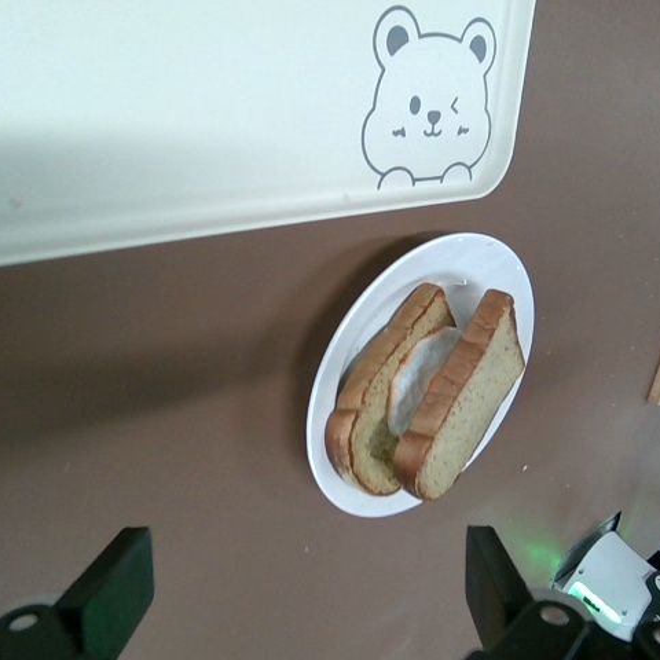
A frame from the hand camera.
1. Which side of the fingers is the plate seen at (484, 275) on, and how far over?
That's 114 mm right.
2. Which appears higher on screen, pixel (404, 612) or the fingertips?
In the image, the fingertips appear higher than pixel (404, 612).
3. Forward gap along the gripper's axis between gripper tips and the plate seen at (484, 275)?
That'd be 238 mm.
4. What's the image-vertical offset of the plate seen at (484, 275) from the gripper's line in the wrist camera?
Go 86 mm up.
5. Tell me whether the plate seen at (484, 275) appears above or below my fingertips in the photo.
In the photo, the plate seen at (484, 275) is above the fingertips.
